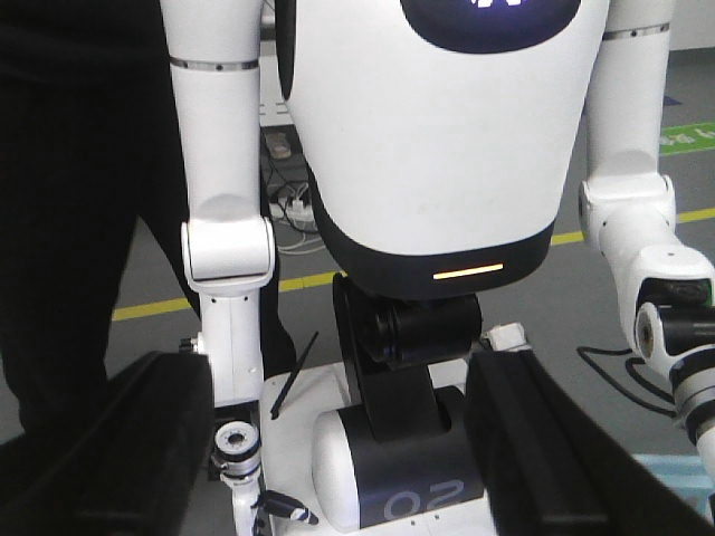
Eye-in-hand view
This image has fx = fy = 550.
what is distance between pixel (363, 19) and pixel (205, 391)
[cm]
They're about 39.6 cm apart.
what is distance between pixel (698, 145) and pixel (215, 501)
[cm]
They're about 293.1 cm apart.
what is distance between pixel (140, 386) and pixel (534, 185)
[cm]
They're about 50.4 cm apart.
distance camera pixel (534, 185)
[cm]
Roughly 54.3 cm.
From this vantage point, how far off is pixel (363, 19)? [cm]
44.5 cm or so.
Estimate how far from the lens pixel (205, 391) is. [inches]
Its depth is about 4.4 in.
